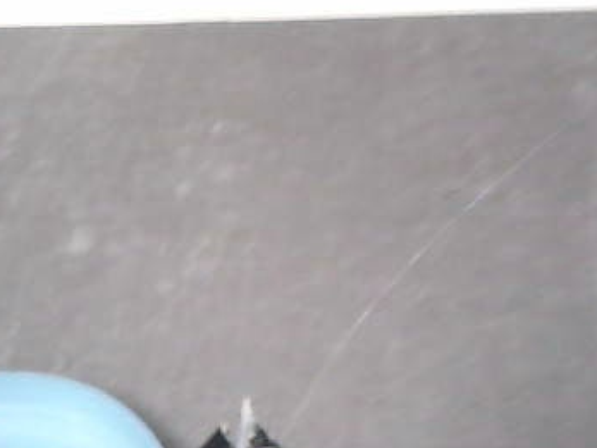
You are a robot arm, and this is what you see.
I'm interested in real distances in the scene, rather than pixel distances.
The segment joining the spot at pixel <501, 247> and the spot at pixel <159, 280> has a length of 0.213 metres.
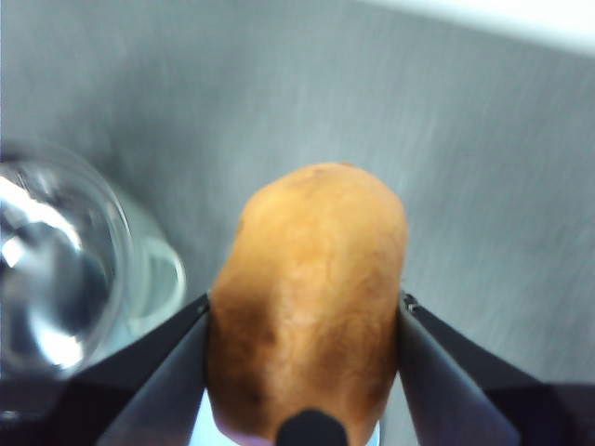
The segment joining the lid seen at <56, 269> and the spot at pixel <483, 174> has a length of 0.456 metres.
